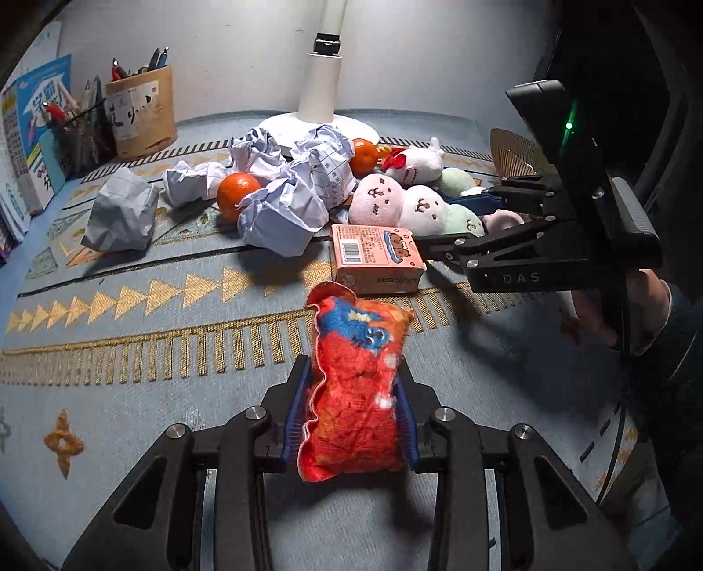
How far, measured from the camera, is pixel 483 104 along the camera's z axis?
40.3cm

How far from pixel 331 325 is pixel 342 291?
22 millimetres

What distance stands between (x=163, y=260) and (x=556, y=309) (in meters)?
0.335

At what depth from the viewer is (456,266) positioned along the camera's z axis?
205 millimetres

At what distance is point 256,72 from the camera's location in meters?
0.282

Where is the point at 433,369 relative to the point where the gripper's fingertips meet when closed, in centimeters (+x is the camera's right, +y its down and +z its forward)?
(5.0, 0.9, 1.7)

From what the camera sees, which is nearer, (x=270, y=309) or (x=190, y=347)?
(x=190, y=347)

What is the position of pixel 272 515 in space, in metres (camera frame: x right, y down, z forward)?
(-0.035, 0.101, 0.088)

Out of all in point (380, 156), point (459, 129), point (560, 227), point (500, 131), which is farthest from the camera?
point (459, 129)

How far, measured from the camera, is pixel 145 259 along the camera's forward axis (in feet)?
0.519

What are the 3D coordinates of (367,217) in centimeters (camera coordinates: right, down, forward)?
(1.4, -5.4, 18.8)

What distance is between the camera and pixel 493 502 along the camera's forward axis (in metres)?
0.099

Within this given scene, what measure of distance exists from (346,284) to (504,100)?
0.580 meters

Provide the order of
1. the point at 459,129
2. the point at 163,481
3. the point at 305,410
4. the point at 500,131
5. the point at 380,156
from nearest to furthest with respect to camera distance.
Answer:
the point at 163,481 → the point at 305,410 → the point at 380,156 → the point at 500,131 → the point at 459,129

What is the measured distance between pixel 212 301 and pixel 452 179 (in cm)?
24.8

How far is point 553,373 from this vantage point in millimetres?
157

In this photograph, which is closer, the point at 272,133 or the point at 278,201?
the point at 278,201

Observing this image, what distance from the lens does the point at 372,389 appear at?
0.309 feet

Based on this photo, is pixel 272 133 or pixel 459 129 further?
pixel 459 129

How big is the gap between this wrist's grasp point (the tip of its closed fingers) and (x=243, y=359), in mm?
56

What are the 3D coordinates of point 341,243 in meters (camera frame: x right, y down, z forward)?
(-0.004, -0.031, 0.168)

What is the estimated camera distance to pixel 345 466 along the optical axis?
3.28 inches

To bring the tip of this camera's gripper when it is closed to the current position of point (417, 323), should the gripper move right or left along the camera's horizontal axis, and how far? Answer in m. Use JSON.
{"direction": "right", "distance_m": 0.043}

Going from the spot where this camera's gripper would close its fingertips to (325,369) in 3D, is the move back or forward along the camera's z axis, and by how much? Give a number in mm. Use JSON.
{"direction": "back", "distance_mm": 31}

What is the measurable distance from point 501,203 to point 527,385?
14.3cm

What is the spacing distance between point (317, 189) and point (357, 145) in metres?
0.097

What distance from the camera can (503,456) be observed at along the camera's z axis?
0.061 m
